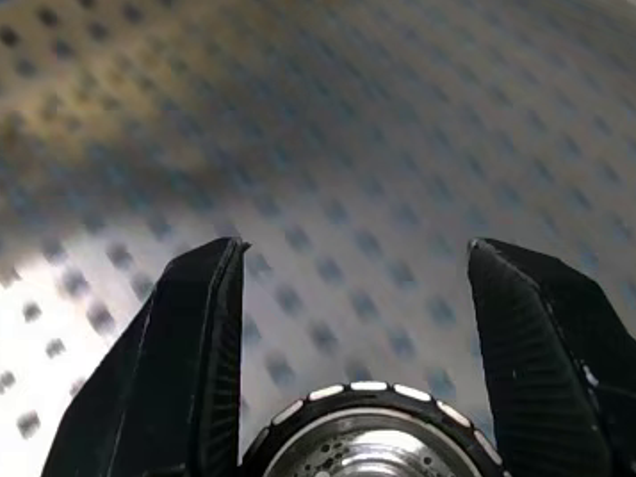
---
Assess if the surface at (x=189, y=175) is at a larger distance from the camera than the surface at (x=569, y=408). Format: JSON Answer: {"answer": true}
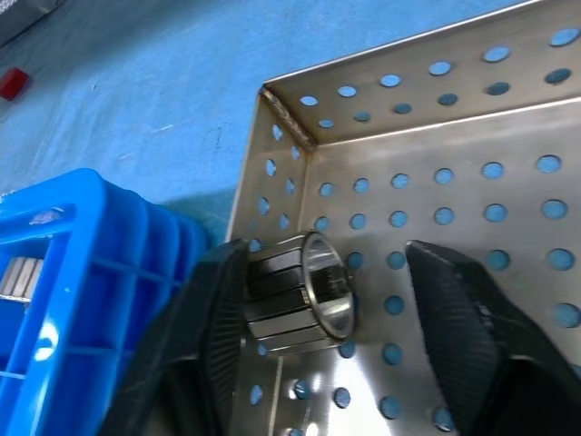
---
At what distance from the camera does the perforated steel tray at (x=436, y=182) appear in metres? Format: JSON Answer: {"answer_m": 0.124}
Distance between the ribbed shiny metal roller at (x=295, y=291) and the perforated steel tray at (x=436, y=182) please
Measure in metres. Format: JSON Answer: {"answer_m": 0.065}
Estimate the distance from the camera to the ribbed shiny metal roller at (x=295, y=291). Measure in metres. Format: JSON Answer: {"answer_m": 0.100}
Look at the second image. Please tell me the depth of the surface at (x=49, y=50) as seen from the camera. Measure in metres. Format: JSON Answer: {"answer_m": 0.401}
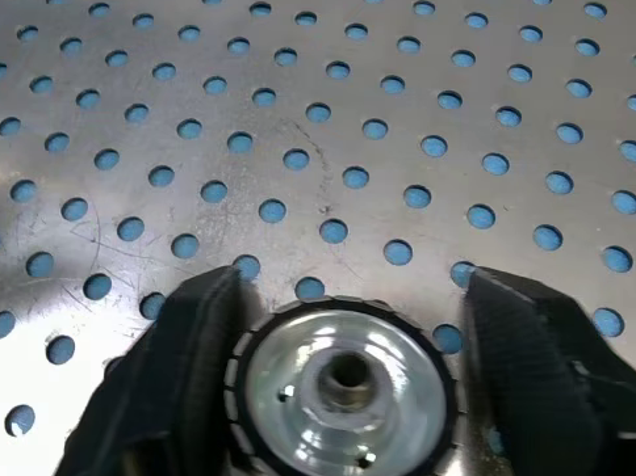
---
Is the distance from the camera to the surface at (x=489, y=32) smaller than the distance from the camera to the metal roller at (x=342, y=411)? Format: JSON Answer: {"answer": false}
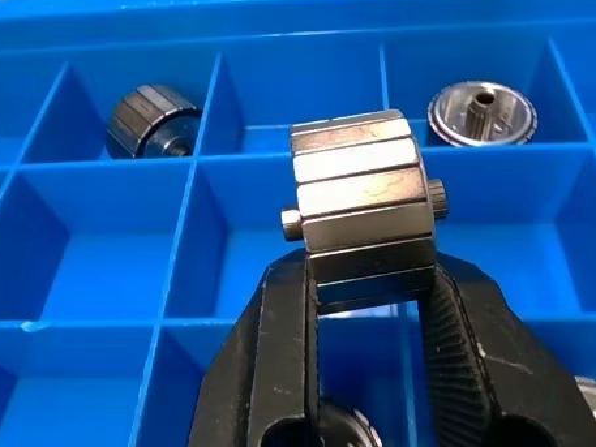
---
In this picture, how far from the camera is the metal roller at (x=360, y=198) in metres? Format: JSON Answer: {"answer_m": 0.086}
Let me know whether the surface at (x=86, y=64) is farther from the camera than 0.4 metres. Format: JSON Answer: {"answer": false}
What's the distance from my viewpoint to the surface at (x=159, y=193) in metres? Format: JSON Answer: {"answer_m": 0.150}
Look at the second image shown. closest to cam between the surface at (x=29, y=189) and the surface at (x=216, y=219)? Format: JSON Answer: {"answer": "surface at (x=29, y=189)"}
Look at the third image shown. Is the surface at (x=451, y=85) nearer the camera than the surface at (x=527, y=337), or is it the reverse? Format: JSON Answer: {"answer": "surface at (x=527, y=337)"}
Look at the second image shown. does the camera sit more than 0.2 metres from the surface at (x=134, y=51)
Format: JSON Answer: {"answer": true}
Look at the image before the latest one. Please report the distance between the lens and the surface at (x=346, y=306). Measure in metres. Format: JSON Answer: {"answer_m": 0.092}
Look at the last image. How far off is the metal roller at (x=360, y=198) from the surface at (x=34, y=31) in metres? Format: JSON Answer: {"answer_m": 0.131}
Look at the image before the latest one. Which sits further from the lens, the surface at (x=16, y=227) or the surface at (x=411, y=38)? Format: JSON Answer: {"answer": "surface at (x=411, y=38)"}
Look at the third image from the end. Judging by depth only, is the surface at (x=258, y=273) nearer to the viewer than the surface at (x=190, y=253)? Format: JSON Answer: {"answer": true}
